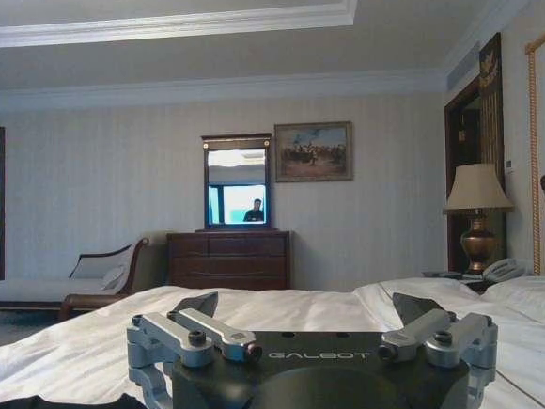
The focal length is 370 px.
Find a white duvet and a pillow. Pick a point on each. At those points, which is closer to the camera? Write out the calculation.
White duvet: pixel (72, 362), depth: about 90.1 cm
Pillow: pixel (112, 277), depth: about 323.4 cm
Comparison: 90.1 < 323.4
Answer: white duvet
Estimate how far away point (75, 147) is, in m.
3.911
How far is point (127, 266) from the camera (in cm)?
316.4
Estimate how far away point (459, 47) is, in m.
3.069
